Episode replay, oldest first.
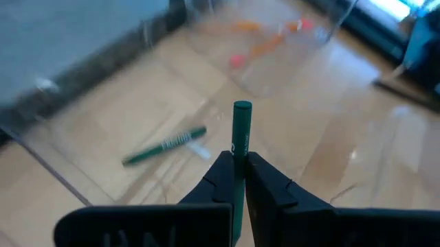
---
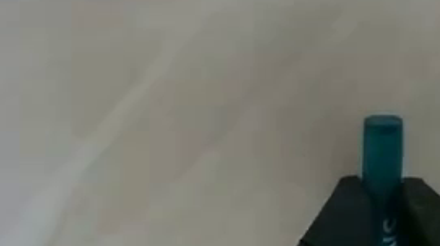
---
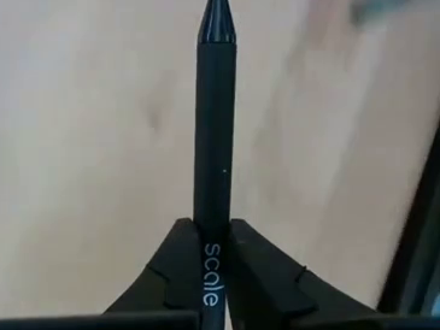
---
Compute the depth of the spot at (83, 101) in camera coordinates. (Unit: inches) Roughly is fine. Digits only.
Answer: 7
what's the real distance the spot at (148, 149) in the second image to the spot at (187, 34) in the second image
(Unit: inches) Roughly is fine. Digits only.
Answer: 1
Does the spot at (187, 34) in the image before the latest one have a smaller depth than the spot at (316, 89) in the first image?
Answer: Yes
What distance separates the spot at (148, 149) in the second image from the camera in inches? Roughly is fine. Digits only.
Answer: 5
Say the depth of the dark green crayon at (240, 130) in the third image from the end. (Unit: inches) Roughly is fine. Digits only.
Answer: 4
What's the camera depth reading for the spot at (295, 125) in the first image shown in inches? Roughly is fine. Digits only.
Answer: 11
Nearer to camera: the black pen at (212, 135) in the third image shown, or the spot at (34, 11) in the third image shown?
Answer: black pen at (212, 135) in the third image shown
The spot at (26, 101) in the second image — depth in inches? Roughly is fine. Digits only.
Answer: 5
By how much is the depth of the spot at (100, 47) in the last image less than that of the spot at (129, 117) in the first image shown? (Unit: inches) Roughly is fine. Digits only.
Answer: 2
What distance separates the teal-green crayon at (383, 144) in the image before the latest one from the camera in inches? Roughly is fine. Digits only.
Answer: 4
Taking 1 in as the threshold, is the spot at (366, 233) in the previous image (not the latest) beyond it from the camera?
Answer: Yes
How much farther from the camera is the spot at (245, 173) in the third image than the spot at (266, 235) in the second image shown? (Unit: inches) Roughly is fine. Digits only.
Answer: 3
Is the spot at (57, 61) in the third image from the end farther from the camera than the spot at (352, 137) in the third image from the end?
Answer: No
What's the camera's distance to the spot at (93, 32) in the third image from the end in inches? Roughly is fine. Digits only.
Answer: 9
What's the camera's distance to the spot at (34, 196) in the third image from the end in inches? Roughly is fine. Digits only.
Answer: 7
